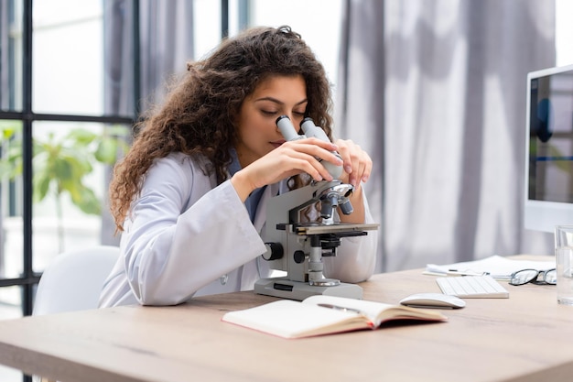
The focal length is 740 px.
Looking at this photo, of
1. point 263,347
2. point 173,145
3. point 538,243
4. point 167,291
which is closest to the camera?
point 263,347

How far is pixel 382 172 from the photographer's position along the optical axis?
289 cm

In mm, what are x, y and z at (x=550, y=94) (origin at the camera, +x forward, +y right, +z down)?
(1955, 694, -253)

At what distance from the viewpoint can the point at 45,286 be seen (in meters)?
1.82

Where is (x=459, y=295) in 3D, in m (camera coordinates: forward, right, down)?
(1.51, 0.35, 0.21)

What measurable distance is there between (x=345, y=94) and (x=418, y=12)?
440 millimetres

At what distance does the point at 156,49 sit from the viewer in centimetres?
365

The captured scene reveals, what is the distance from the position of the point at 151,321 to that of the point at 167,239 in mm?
227

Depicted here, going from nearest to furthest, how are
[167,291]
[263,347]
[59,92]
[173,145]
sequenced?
[263,347], [167,291], [173,145], [59,92]

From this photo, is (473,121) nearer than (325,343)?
No

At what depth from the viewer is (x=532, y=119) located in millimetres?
2037

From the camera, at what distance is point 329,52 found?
3238 millimetres

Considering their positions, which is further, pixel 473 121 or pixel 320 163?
pixel 473 121

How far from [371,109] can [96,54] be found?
1454mm

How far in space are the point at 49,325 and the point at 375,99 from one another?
192 cm

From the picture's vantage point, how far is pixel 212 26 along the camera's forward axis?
375 cm

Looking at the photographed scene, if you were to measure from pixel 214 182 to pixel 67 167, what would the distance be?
181 centimetres

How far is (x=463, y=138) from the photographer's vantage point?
262 cm

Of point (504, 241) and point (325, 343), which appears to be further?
point (504, 241)

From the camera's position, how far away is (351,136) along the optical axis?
294 centimetres

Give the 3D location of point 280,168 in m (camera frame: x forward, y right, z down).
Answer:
(1.45, -0.01, -0.04)

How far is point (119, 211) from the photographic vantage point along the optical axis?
5.89ft

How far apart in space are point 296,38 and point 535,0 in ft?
3.16
